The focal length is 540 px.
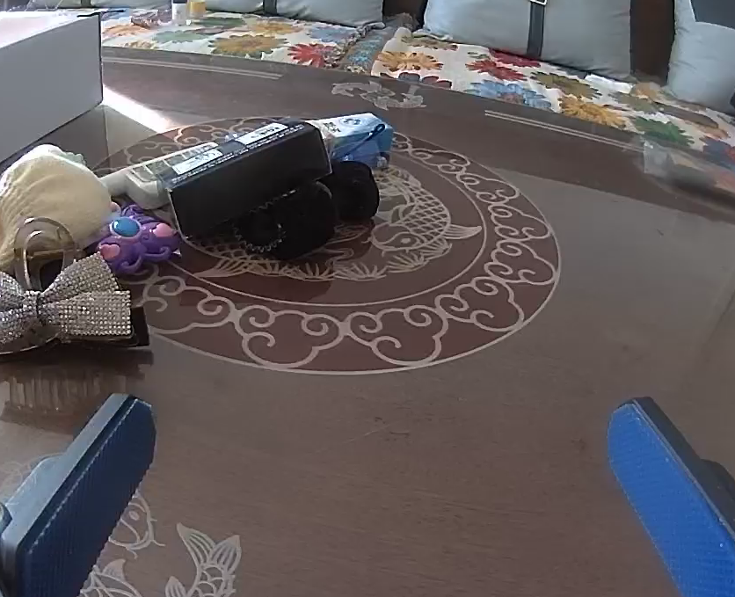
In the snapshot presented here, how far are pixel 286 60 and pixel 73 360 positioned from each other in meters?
0.819

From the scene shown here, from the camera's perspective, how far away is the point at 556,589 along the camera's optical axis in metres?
0.177

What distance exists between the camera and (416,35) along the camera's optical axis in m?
1.197

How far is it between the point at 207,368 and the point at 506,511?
14.8cm

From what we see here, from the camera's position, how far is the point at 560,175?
1.545 feet

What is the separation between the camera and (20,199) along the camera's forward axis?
224 millimetres

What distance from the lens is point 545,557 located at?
0.188m

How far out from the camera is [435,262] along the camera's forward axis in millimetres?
338

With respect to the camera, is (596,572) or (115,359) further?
(115,359)

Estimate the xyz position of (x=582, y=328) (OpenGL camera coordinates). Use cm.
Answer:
(12.5, -1.9, -30.0)

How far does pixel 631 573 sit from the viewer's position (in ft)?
0.592

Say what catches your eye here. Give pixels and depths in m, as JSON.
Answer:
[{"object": "black box", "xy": [249, 166], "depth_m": 0.306}, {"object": "glove", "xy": [16, 207], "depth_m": 0.223}, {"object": "bow", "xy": [51, 312], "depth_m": 0.200}, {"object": "purple toy", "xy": [140, 243], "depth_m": 0.291}]

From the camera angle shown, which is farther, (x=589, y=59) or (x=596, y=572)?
(x=589, y=59)

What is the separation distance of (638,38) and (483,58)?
1.724ft

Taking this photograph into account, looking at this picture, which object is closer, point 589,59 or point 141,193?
point 141,193

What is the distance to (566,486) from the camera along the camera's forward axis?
0.215 meters

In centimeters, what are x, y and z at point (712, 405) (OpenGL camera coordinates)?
(19.2, -6.5, -25.7)

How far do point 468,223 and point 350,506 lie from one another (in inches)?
9.36
